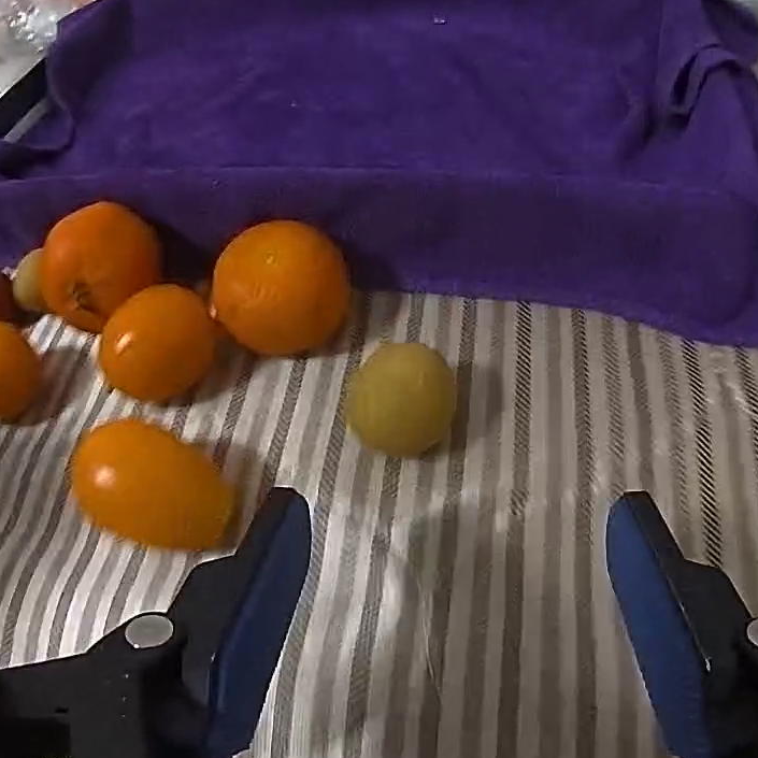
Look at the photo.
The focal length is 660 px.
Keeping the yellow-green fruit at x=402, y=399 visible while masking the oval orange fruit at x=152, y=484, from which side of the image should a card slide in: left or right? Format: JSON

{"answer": "left"}

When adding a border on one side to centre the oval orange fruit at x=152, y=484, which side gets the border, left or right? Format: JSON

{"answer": "left"}

